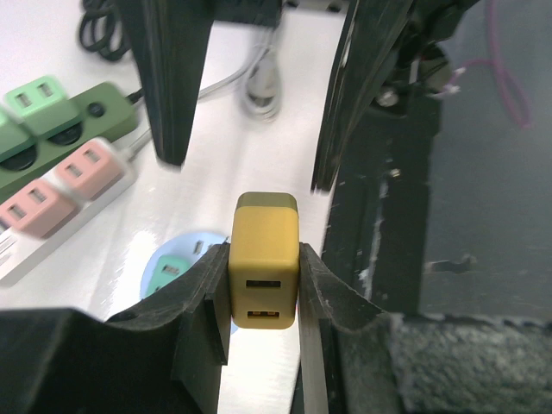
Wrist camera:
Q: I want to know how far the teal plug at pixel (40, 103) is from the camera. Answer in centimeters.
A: 26.9 cm.
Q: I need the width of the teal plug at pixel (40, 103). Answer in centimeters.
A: 4.0 cm.
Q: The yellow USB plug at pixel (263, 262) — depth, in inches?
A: 4.6 in.
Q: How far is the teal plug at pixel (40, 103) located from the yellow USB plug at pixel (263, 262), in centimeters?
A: 26.4 cm.
